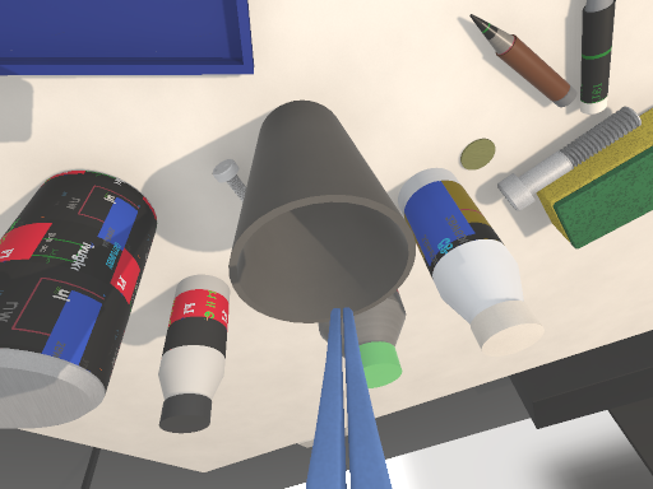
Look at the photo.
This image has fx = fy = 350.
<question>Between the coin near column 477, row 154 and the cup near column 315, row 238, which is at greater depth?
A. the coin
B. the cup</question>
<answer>A</answer>
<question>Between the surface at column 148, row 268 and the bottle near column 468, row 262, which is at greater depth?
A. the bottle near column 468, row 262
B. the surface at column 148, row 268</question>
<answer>B</answer>
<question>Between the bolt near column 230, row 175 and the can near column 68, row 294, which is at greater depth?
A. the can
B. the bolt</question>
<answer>B</answer>
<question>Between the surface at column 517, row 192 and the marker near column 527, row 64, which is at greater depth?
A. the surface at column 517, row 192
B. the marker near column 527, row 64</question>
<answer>A</answer>
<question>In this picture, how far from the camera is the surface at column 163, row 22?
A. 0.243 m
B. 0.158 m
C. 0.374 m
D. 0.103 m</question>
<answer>B</answer>
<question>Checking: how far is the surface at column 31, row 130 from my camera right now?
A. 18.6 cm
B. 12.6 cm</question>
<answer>A</answer>
